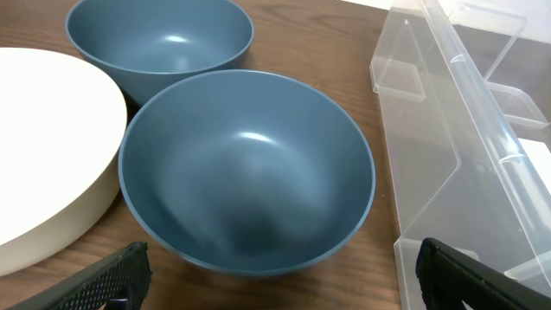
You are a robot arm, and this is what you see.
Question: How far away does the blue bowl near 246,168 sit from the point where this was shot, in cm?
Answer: 25.5

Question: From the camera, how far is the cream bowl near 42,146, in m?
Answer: 0.236

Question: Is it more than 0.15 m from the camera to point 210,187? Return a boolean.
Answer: true

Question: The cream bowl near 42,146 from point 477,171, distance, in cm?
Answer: 31.4

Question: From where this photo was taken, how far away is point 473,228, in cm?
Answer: 13.7

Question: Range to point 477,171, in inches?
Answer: 5.5

